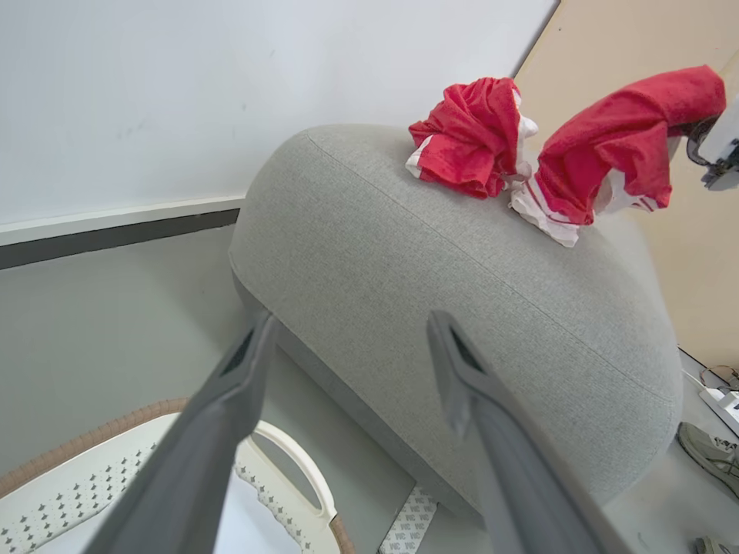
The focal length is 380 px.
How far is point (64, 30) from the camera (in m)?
0.40
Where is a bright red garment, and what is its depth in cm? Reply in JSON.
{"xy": [619, 147], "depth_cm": 34.7}
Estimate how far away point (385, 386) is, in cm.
44.4
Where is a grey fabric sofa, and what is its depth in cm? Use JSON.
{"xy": [466, 292], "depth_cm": 37.7}
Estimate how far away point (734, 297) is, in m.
1.25
